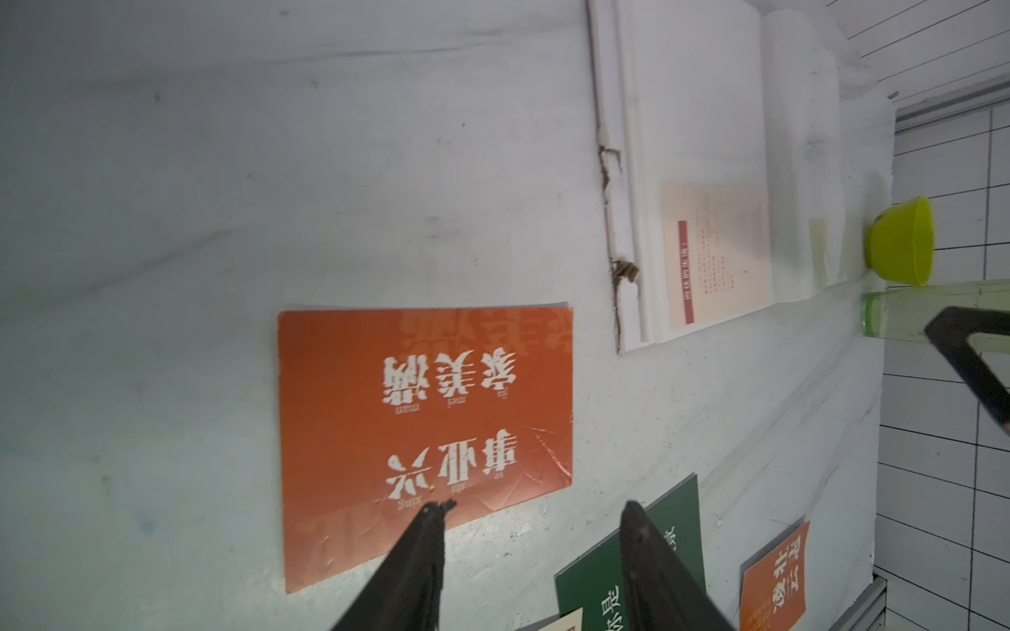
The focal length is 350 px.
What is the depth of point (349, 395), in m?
0.147
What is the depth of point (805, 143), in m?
0.361
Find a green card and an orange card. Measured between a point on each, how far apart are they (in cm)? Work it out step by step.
Green card: pixel (587, 583), depth: about 22.1 cm
Orange card: pixel (426, 399), depth: about 16.5 cm
Offset across the image: about 14.7 cm
Depth offset = 22.1 - 16.5 = 5.6 cm
Distance = sqrt(offset across the image^2 + depth offset^2) = sqrt(14.7^2 + 5.6^2) = 15.7 cm
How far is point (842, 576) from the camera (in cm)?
47.2
